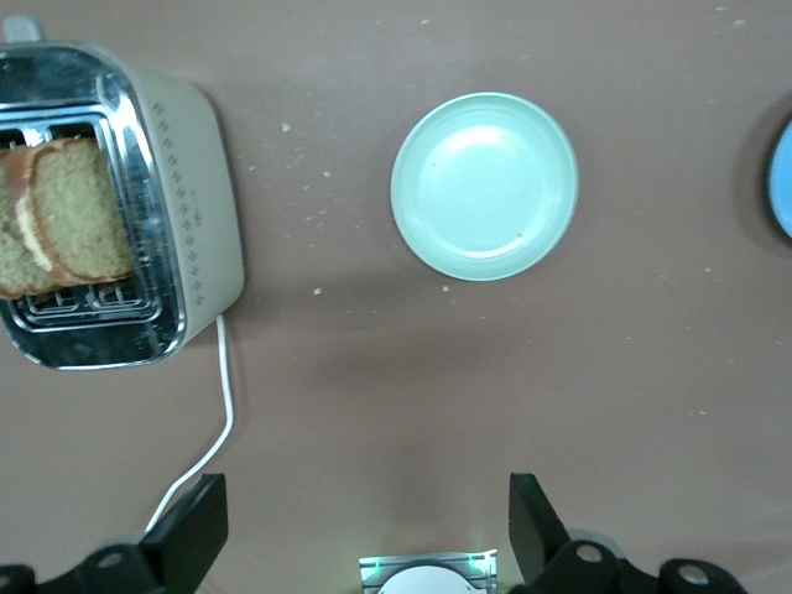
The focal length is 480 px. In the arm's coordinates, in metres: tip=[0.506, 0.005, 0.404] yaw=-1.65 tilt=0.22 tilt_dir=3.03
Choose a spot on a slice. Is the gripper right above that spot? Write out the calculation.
Slice: pixel (69, 223)
Where the gripper would land: (393, 249)
Gap right in the picture: about -0.227 m
Gap up in the picture: about 0.064 m
Picture right, in the arm's axes = (cos(yaw), sin(yaw)) = (cos(-1.65), sin(-1.65)) = (-0.079, -0.997)
Picture up, in the arm's axes = (-sin(yaw), cos(yaw)) = (0.997, -0.079)
Move = gap right * picture right + gap up * picture up = -0.227 * (-0.079, -0.997) + 0.064 * (0.997, -0.079) = (0.082, 0.221) m
New position = tip + move = (0.506, 0.005) + (0.082, 0.221) = (0.588, 0.226) m
Distance to move = sqrt(0.082^2 + 0.221^2) = 0.236 m
Lined up (within 0.02 m)? 0.236 >= 0.02, so no
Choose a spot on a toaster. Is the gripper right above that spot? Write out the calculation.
Toaster: pixel (152, 124)
Where the gripper would land: (393, 249)
Gap right in the picture: about -0.178 m
Gap up in the picture: about 0.132 m
Picture right, in the arm's axes = (cos(yaw), sin(yaw)) = (cos(-1.65), sin(-1.65)) = (-0.079, -0.997)
Picture up, in the arm's axes = (-sin(yaw), cos(yaw)) = (0.997, -0.079)
Move = gap right * picture right + gap up * picture up = -0.178 * (-0.079, -0.997) + 0.132 * (0.997, -0.079) = (0.146, 0.167) m
New position = tip + move = (0.506, 0.005) + (0.146, 0.167) = (0.652, 0.172) m
Distance to move = sqrt(0.146^2 + 0.167^2) = 0.222 m
Lined up (within 0.02 m)? 0.222 >= 0.02, so no
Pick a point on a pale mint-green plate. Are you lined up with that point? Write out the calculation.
Pale mint-green plate: pixel (485, 170)
Where the gripper would land: (393, 249)
Gap right in the picture: about 0.103 m
Gap up in the picture: about 0.087 m
Picture right, in the arm's axes = (cos(yaw), sin(yaw)) = (cos(-1.65), sin(-1.65)) = (-0.079, -0.997)
Picture up, in the arm's axes = (-sin(yaw), cos(yaw)) = (0.997, -0.079)
Move = gap right * picture right + gap up * picture up = 0.103 * (-0.079, -0.997) + 0.087 * (0.997, -0.079) = (0.079, -0.110) m
New position = tip + move = (0.506, 0.005) + (0.079, -0.110) = (0.585, -0.105) m
Distance to move = sqrt(0.079^2 + (-0.110)^2) = 0.135 m
Lined up (within 0.02 m)? 0.135 >= 0.02, so no
